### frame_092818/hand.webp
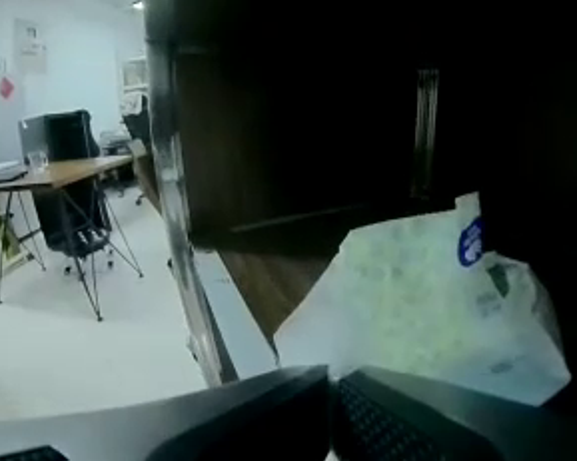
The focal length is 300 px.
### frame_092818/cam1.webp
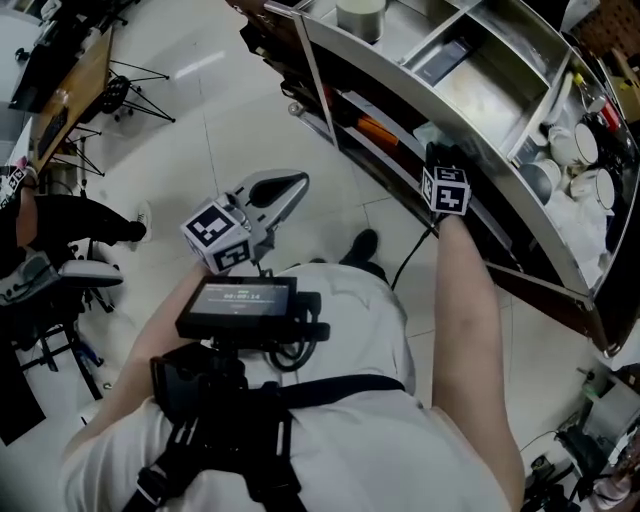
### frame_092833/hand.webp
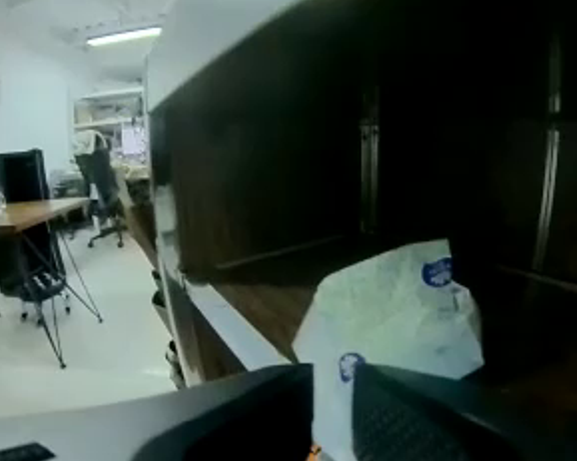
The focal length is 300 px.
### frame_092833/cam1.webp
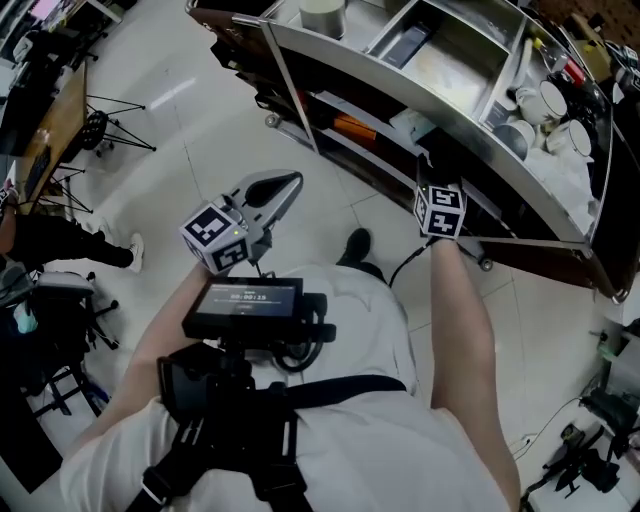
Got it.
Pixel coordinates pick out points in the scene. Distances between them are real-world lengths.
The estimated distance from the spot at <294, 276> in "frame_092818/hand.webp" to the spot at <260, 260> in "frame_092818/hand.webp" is 5.0 centimeters.
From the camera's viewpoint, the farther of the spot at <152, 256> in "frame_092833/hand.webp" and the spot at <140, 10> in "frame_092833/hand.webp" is the spot at <140, 10> in "frame_092833/hand.webp".
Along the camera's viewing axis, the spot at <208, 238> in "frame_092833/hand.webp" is 46.3 centimeters out.
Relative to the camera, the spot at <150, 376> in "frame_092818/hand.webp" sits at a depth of 110.7 centimeters.
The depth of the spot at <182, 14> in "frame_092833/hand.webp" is 20.6 centimeters.
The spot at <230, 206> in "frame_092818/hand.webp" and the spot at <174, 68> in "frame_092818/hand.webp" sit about 17.9 centimeters from each other.
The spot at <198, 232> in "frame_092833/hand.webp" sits 45.4 centimeters from the camera.
